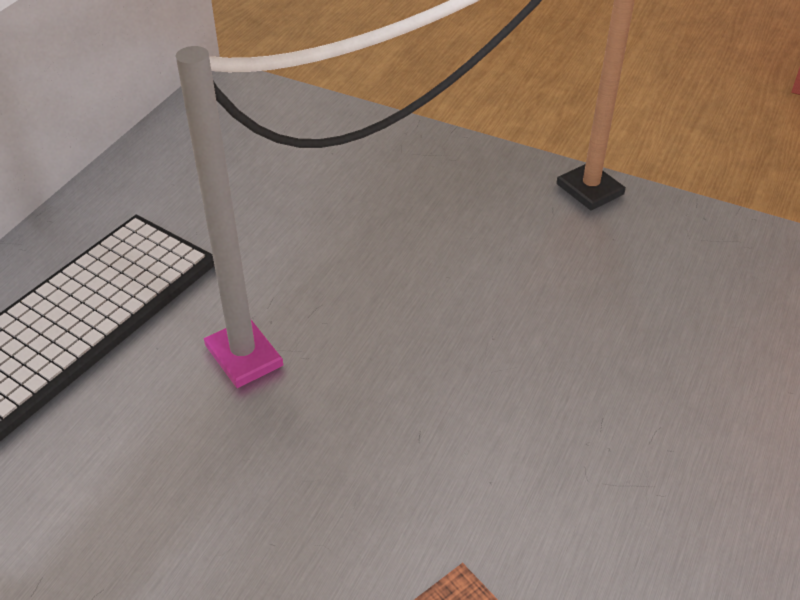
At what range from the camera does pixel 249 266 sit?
3.618ft

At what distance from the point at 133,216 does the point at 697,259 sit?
0.664 m

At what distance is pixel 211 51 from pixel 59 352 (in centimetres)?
59.6

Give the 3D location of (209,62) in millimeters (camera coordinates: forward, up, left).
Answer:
(756, 187, 150)

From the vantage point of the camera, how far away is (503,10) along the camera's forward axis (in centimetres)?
288.7

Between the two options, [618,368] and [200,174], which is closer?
[200,174]

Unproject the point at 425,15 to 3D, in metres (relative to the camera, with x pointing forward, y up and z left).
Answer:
(0.864, 0.256, -0.023)

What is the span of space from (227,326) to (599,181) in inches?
19.83

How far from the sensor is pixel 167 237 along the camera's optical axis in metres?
1.115

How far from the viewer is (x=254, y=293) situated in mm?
1072

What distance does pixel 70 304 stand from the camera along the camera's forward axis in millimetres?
1036

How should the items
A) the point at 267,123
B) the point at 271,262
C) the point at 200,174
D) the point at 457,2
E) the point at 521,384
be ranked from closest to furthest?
the point at 200,174
the point at 457,2
the point at 521,384
the point at 271,262
the point at 267,123

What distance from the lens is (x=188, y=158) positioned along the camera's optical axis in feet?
4.087

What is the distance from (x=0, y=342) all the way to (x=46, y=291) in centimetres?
8.0

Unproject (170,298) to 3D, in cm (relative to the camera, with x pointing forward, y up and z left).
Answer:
(105.7, 0.2, 25.2)

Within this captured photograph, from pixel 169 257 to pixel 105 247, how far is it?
0.262 ft

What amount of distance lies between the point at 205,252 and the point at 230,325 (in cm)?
17.2

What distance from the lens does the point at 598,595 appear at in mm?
817

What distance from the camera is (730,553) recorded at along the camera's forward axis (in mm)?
845

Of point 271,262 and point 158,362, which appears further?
point 271,262

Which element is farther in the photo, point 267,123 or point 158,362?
point 267,123

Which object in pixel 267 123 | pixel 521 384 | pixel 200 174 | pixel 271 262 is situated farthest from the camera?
pixel 267 123

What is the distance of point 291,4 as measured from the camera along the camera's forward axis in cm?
291.1
